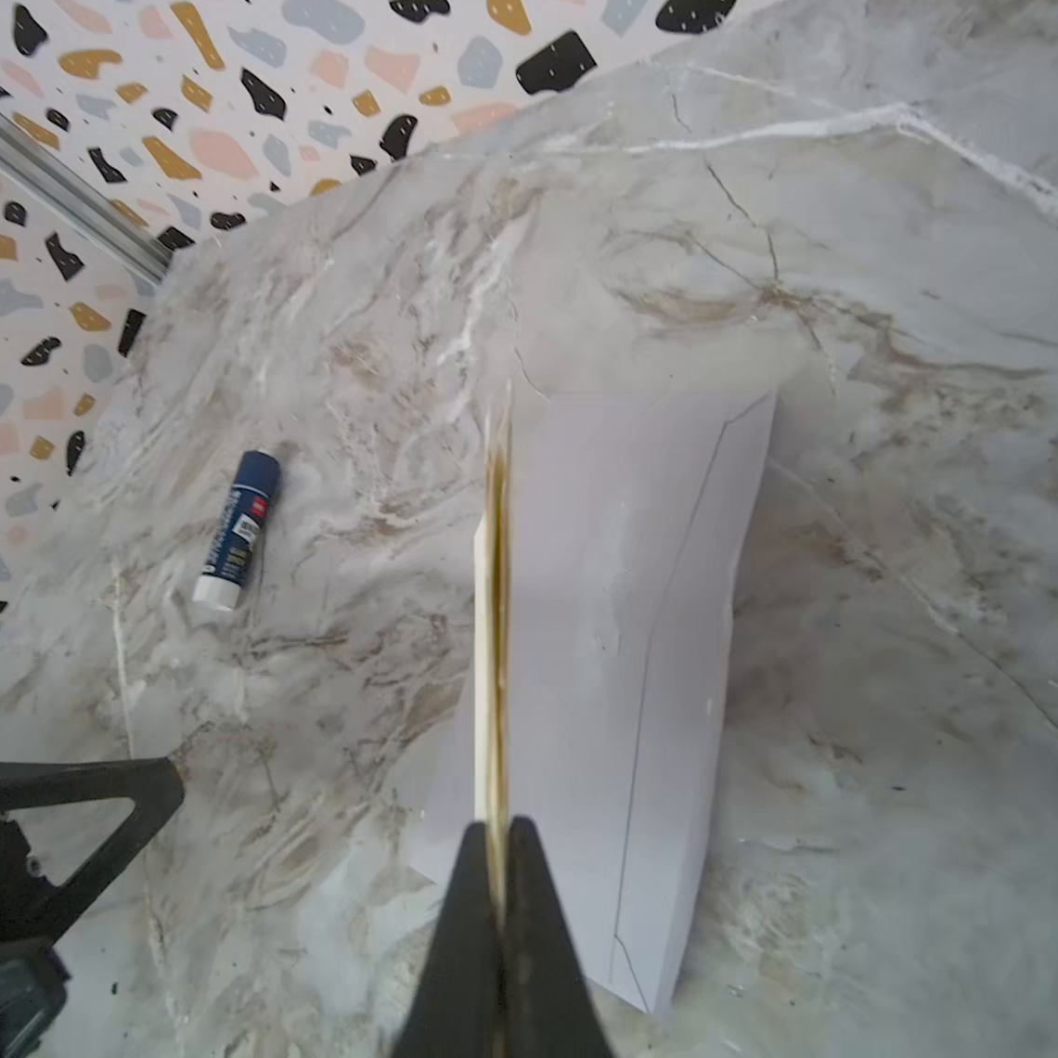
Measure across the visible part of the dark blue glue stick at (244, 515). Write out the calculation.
Actual size ~ 9.7 cm
Opposite edges: (212, 606), (267, 455)
Size in the image = sqrt((267 - 212)**2 + (606 - 455)**2) = 161 px
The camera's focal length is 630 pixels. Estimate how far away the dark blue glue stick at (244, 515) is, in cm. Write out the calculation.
Depth = focal length * actual size / size in the image = 630 * 9.7 / 161 = 38.0 cm
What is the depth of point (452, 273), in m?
0.422
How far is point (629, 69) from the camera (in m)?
0.411
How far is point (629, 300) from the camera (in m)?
0.330
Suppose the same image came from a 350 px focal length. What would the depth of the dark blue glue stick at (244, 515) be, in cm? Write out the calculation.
Depth = focal length * actual size / size in the image = 350 * 9.7 / 161 = 21.1 cm
